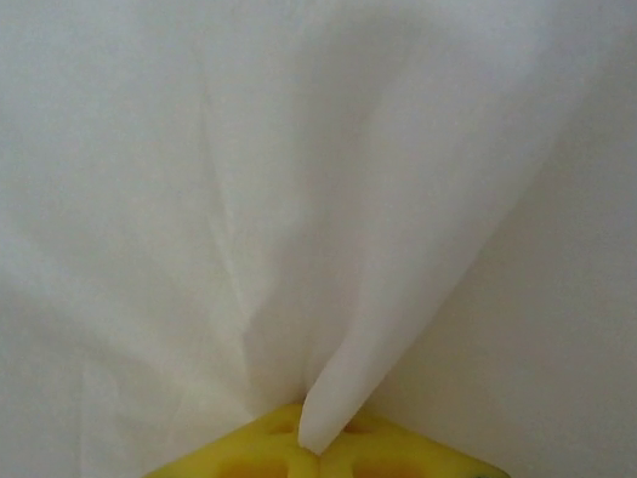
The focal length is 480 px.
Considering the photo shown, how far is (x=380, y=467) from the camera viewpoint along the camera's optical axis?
0.229ft

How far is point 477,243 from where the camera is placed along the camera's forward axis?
85mm

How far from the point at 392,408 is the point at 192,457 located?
0.04m

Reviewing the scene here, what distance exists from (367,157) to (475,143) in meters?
0.02

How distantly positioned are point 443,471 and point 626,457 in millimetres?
45

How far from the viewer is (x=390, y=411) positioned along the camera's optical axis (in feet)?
0.30

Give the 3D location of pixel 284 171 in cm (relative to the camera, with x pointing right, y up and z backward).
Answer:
(-0.6, 1.2, -8.8)

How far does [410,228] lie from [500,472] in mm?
41

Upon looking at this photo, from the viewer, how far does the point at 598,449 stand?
86 millimetres

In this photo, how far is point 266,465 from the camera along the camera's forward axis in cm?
7.0

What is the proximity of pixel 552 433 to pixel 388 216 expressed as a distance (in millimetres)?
50

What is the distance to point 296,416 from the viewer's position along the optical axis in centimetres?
8.3

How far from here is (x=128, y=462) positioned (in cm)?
9.5

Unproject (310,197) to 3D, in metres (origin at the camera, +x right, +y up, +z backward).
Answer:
(-0.002, 0.008, -0.088)

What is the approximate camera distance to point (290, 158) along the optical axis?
0.09 metres

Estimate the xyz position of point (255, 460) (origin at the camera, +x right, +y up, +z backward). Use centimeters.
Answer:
(-0.9, -3.3, -7.0)

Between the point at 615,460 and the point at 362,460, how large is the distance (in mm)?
52

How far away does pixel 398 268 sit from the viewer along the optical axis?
0.09 meters
